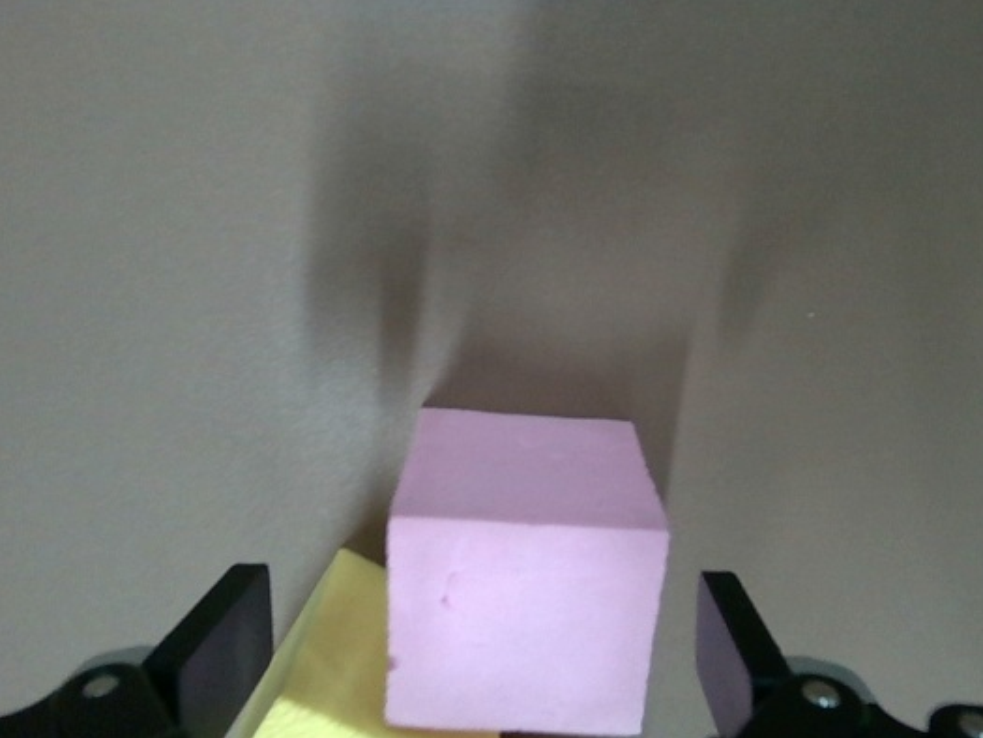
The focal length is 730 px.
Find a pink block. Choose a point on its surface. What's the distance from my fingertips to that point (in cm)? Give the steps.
Where the fingertips would meet: pixel (484, 608), depth ≈ 16.4 cm
Pink block: pixel (527, 536), depth ≈ 16.1 cm
Ahead = object depth - fingertip depth = 16.1 - 16.4 = -0.3 cm
Right of the fingertips ≈ 1.0 cm
Down from the fingertips ≈ -1.7 cm
Straight-line distance = √(ahead² + right² + down²) = √((-0.3)² + 1.0² + (-1.7)²) = 2.0 cm
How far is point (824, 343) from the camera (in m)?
0.213
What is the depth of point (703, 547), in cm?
23.1
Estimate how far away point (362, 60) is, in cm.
18.6
